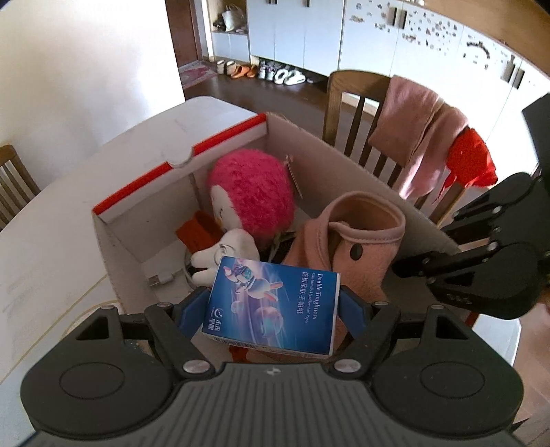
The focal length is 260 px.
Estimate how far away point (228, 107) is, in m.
0.475
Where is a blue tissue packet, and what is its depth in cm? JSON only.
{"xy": [273, 305], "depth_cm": 12.9}
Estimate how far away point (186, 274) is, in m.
0.262
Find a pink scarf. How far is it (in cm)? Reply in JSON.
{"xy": [412, 130], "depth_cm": 51.9}
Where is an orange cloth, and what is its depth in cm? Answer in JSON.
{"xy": [199, 230], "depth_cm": 23.5}
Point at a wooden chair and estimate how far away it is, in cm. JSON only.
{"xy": [357, 113], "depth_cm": 63.6}
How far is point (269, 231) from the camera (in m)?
0.218
